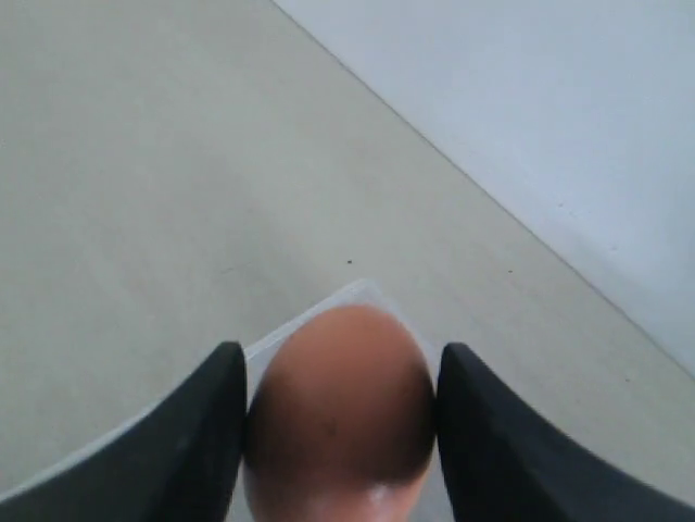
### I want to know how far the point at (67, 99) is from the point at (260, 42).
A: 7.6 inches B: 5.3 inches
A

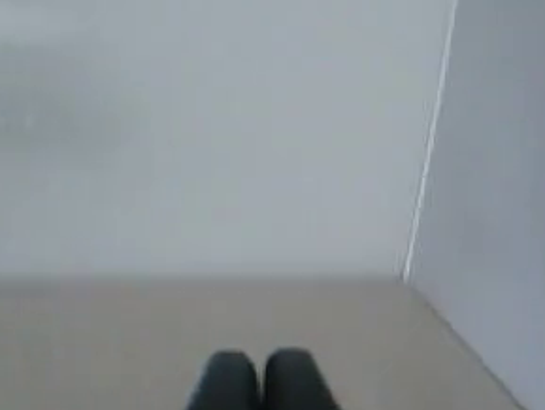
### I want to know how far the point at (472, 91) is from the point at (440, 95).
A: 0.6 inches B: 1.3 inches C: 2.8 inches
C

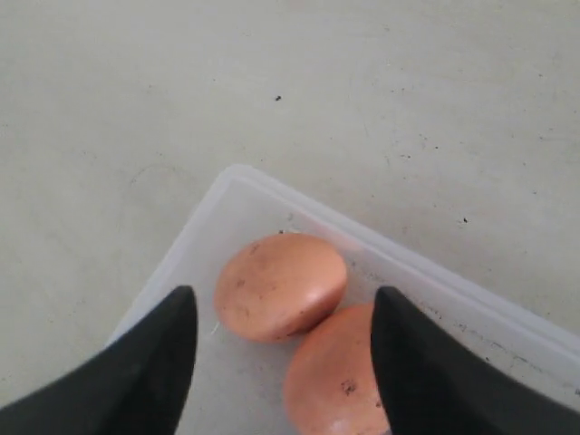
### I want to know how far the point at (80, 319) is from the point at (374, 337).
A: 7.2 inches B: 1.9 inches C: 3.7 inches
A

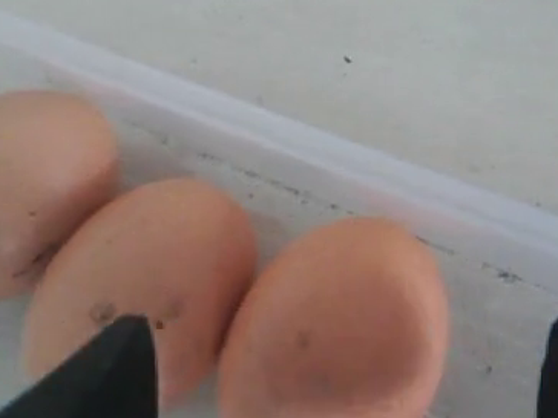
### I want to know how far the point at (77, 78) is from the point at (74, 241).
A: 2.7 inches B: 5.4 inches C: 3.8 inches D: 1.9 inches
A

